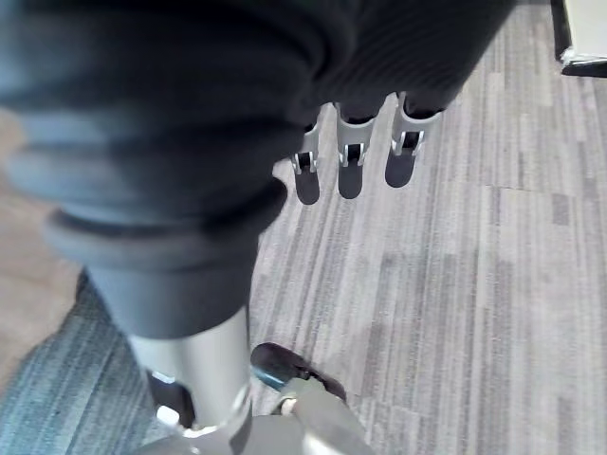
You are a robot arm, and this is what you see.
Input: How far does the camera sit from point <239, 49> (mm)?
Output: approx. 49 millimetres
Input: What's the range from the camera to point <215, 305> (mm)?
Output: approx. 67 millimetres
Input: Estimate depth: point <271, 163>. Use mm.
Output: approx. 69 millimetres
